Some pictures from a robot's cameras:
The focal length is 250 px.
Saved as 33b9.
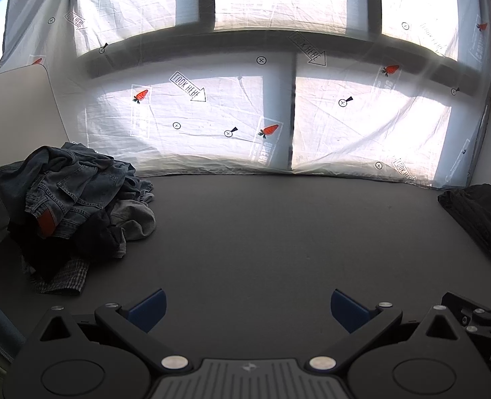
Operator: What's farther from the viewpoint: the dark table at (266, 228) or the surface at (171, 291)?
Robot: the dark table at (266, 228)
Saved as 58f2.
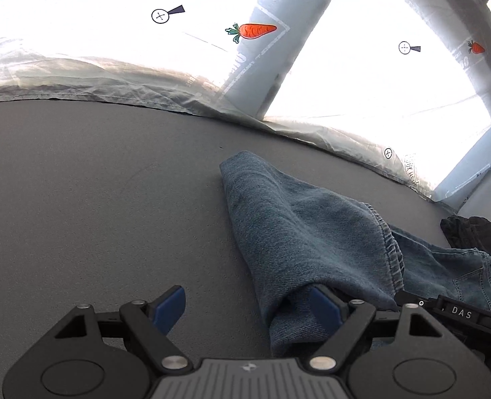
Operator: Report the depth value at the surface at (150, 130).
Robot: 319 mm
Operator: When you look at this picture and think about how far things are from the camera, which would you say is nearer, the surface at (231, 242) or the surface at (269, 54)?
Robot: the surface at (231, 242)
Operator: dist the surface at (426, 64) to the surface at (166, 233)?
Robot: 525 mm
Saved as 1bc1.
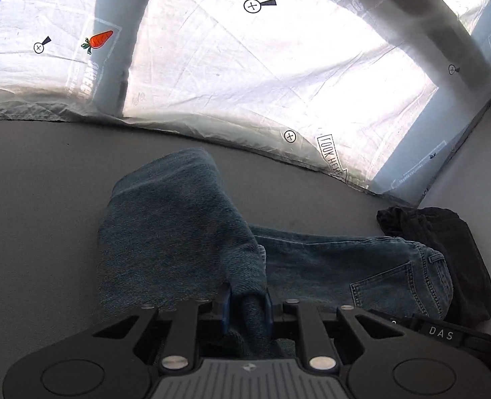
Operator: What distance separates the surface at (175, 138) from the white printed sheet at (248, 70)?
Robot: 183 mm
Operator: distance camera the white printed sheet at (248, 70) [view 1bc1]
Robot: 402 mm
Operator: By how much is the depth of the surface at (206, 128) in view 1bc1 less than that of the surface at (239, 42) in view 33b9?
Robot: 199 mm
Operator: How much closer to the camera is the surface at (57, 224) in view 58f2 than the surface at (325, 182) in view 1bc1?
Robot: 369 mm
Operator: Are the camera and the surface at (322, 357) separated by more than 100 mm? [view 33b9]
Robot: nope
